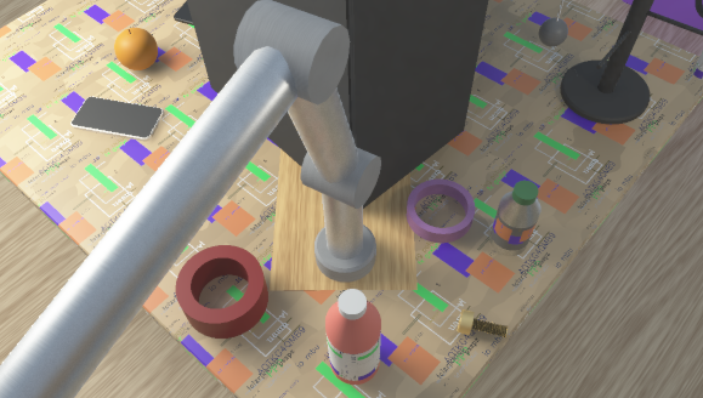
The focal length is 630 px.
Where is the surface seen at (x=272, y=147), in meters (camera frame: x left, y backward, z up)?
(0.126, -1.011, 0.082)

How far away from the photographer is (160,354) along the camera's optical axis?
5.069ft

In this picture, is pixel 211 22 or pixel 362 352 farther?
pixel 211 22

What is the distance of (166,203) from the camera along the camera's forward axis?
1.406ft

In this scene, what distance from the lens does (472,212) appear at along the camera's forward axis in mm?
901

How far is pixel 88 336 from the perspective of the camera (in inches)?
15.47

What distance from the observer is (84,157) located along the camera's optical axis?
39.70 inches

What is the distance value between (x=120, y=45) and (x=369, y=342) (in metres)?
0.702

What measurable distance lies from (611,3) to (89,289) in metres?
2.289

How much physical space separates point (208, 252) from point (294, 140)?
218mm

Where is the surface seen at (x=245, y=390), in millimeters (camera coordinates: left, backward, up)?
(132, -780, -240)

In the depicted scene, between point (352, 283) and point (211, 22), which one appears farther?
point (211, 22)

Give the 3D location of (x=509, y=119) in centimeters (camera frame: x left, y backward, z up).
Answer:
(-25.3, -103.4, 12.7)

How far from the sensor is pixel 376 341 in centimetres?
70.8

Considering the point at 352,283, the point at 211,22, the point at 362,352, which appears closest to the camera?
the point at 362,352

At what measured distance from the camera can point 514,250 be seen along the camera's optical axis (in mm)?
874

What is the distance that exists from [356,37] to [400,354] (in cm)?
39.6

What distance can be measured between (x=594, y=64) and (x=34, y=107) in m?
0.952

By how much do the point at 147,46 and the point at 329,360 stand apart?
0.633 metres

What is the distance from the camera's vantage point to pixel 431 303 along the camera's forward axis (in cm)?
84.6

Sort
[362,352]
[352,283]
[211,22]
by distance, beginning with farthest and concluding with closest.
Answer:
[211,22] > [352,283] > [362,352]

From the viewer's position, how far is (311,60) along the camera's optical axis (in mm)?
476
